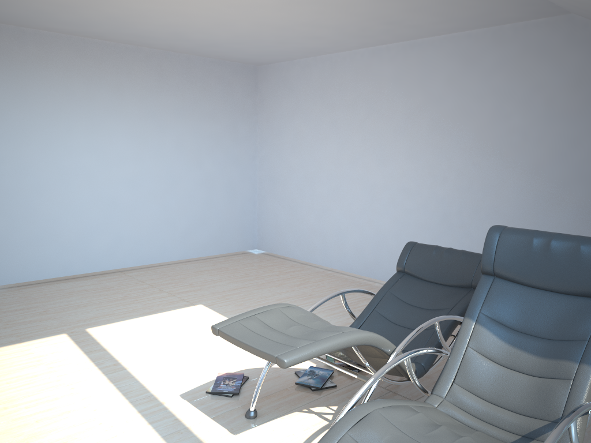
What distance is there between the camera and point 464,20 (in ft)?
16.3

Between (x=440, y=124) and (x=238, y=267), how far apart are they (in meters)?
3.34

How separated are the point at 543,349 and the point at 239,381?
2.02m

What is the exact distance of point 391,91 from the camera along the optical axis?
616cm

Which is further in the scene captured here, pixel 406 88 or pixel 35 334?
pixel 406 88

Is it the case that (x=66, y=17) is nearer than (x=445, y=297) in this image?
No

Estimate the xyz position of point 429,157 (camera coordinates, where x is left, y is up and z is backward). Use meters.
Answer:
(-1.52, 0.73, -5.84)

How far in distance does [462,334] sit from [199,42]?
16.4ft

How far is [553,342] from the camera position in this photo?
2.47 metres

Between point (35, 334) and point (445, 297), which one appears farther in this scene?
point (35, 334)

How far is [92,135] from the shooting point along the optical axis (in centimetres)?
635

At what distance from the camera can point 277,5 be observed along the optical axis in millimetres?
4604

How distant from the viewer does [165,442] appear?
9.47 ft

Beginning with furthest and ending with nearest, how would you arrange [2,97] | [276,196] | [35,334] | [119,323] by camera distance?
1. [276,196]
2. [2,97]
3. [119,323]
4. [35,334]

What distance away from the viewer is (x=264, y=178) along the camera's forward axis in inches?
317

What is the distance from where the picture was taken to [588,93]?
459 cm

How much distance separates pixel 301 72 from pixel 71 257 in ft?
12.9

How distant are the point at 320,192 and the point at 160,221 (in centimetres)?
227

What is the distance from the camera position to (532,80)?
16.2 ft

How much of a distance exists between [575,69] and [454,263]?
2.39 metres

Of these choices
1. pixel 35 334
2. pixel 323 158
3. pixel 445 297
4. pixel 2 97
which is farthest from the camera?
pixel 323 158

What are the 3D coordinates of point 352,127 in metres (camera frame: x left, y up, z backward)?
(-0.74, 1.22, -6.65)

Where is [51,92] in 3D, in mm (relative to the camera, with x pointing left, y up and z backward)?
(2852, 1512, -5972)
